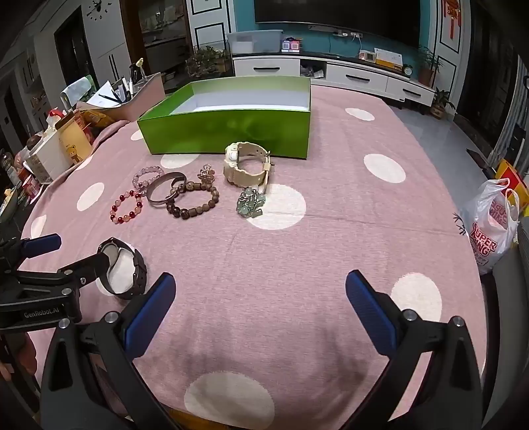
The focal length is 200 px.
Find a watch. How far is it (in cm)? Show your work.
Pixel: (237, 176)
Edges: (223, 160), (269, 171)
Size in the image = sqrt((269 - 223)**2 + (171 - 160)**2) = 47 px
Physical size ~ 5.6 cm
Distance from the camera = focal length * physical size / size in the image = 200 * 5.6 / 47 = 23.8 cm
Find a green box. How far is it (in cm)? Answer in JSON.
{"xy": [208, 115], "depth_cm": 24.8}
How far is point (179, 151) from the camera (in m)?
0.310
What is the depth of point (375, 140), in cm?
31.4
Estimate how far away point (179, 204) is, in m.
0.241
